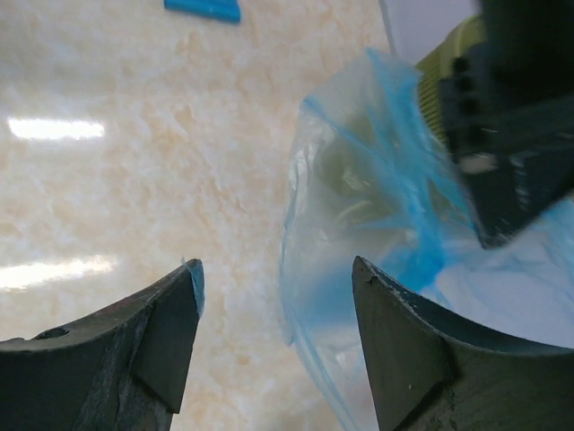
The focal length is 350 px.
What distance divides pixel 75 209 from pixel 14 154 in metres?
0.089

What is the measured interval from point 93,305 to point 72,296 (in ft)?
0.083

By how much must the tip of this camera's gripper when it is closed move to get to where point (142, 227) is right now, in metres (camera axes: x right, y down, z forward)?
(-0.183, -0.008, 0.303)

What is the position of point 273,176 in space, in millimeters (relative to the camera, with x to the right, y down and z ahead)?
(-22, -66, 557)

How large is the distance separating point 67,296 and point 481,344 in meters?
0.447

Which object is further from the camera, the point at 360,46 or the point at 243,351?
the point at 360,46

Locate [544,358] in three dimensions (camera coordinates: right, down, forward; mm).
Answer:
(32, 17, 42)

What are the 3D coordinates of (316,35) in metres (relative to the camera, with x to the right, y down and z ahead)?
(0.055, -0.345, 0.658)

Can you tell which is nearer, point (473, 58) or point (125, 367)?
point (125, 367)

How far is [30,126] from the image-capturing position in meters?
0.415

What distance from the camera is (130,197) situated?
45.2cm

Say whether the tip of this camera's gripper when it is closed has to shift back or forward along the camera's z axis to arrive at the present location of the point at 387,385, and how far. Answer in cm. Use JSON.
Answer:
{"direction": "back", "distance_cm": 4.8}

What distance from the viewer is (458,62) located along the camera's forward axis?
16.3 centimetres

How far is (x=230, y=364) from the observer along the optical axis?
471mm

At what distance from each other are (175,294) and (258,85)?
0.527 meters

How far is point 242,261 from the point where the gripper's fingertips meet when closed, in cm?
36.5

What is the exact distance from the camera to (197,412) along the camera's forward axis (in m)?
0.441

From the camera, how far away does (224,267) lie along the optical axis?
49.3 centimetres

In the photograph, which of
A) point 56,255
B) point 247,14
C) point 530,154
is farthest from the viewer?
point 247,14

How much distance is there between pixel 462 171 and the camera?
0.498ft

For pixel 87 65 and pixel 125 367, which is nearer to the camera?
pixel 125 367

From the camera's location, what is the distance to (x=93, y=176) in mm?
437

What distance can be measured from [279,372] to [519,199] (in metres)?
0.424

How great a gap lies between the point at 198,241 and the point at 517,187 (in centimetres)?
39.8

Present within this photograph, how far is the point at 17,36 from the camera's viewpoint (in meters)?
0.426

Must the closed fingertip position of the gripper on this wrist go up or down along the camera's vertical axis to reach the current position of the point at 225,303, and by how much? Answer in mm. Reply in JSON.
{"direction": "down", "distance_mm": 96}

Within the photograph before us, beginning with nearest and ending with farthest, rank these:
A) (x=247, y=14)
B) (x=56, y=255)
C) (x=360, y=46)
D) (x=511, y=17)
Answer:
(x=511, y=17), (x=56, y=255), (x=247, y=14), (x=360, y=46)
